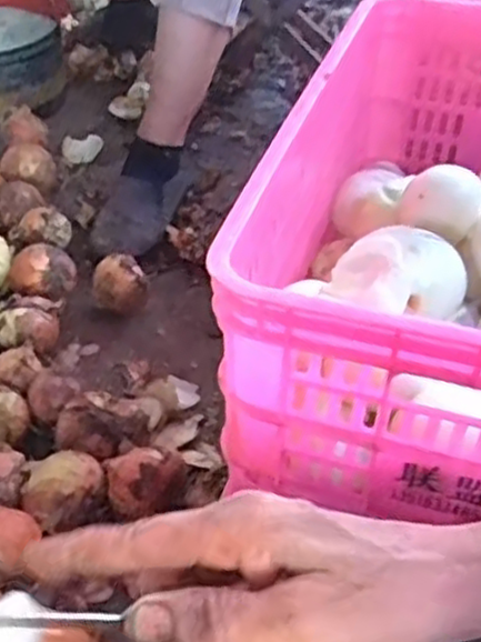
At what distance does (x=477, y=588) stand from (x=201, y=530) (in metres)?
0.09

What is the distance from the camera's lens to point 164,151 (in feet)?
3.96

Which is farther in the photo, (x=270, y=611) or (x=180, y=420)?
(x=180, y=420)

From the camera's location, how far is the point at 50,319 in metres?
0.99

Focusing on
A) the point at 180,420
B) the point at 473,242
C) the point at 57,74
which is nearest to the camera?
the point at 473,242

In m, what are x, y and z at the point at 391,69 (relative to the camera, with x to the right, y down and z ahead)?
(0.163, -0.273, 0.887)

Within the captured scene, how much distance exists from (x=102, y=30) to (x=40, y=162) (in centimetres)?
64.4

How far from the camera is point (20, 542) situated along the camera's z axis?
0.73 meters

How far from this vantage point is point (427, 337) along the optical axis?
0.48 m

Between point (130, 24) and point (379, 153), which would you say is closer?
point (379, 153)

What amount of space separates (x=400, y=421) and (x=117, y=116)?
1081mm

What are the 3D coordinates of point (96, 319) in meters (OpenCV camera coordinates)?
(-0.195, -0.002, 1.076)

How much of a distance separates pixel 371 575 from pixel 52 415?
0.67m

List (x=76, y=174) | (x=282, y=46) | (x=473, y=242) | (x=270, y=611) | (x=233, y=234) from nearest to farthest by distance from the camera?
(x=270, y=611)
(x=233, y=234)
(x=473, y=242)
(x=76, y=174)
(x=282, y=46)

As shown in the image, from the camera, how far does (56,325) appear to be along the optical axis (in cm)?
99.7

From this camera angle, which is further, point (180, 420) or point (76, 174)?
point (76, 174)

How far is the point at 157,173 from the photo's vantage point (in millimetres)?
1213

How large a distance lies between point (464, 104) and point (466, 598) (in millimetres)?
756

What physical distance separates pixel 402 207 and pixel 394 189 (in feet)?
0.14

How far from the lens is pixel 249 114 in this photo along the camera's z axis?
1526 millimetres

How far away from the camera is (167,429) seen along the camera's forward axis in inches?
36.70

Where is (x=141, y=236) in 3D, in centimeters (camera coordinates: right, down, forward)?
(-14.4, -12.3, 116.1)

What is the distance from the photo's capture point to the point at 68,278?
1.08 metres
